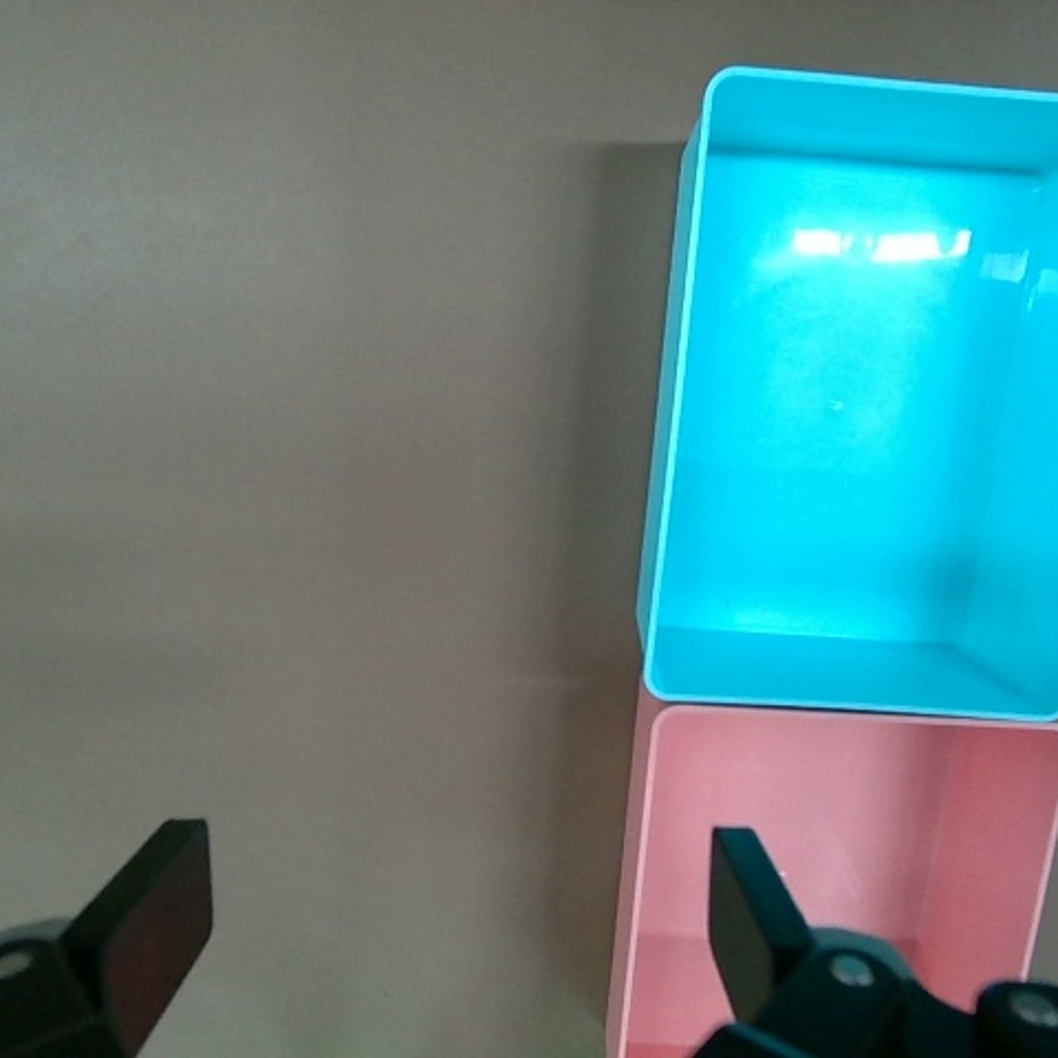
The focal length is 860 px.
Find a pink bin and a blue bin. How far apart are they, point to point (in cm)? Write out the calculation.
Pink bin: pixel (907, 827), depth ≈ 58.8 cm
Blue bin: pixel (918, 276), depth ≈ 51.6 cm
Gap across the image ≈ 36.2 cm
Depth gap = 58.8 − 51.6 = 7.2 cm
Distance = √(gap across the image² + depth gap²) = √(36.2² + 7.2²) = 36.9 cm
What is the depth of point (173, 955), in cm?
13.4
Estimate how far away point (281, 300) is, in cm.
51.5
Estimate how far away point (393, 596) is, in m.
0.553
